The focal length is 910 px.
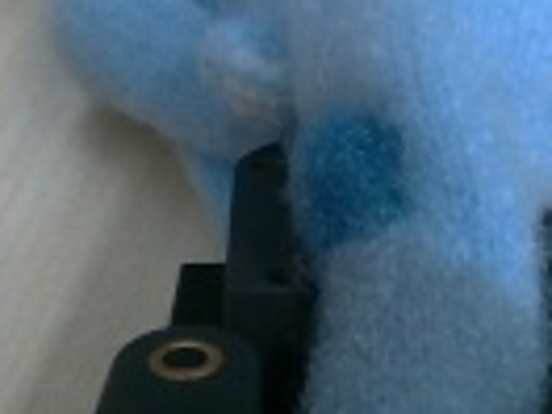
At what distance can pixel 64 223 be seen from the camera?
0.125m

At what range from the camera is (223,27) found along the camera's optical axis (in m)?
0.097

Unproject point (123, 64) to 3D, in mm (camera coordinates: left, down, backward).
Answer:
(18, -17, -105)

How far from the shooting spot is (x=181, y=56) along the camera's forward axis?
0.101 metres

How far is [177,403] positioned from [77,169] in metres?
0.068

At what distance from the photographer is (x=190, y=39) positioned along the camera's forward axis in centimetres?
10.1

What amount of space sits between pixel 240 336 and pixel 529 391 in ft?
0.082

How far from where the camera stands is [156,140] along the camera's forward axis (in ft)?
0.422

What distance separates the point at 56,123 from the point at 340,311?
0.066m

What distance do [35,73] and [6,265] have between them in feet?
0.096

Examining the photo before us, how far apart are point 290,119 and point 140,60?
0.070 feet

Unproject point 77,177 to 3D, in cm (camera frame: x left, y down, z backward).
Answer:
(2.8, -0.4, -12.7)

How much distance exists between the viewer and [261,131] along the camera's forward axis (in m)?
0.097

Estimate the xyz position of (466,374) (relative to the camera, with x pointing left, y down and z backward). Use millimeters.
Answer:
(-16, 14, -76)

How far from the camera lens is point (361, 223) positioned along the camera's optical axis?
3.25 inches

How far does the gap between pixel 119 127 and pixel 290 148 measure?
45 mm

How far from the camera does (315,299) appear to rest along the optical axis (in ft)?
0.266

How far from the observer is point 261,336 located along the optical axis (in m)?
0.079
